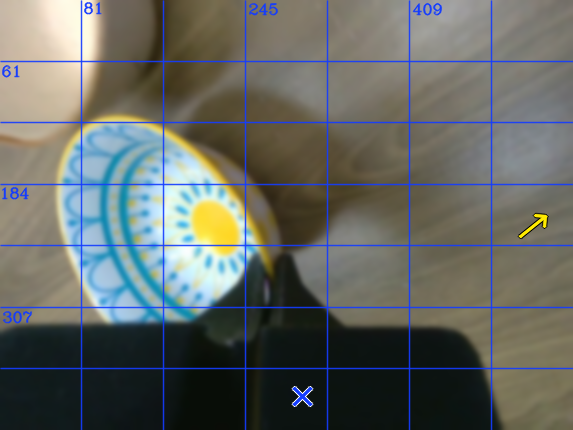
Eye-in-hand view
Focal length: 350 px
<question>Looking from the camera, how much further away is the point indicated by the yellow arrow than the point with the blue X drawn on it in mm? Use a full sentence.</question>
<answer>Depth-wise, the point indicated by the yellow arrow exceeds the point with the blue X drawn on it by 123 millimeters.</answer>
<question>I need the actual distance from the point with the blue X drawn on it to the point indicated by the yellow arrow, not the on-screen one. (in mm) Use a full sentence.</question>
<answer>As the crow flies, the point with the blue X drawn on it to the point indicated by the yellow arrow is 167 millimeters.</answer>
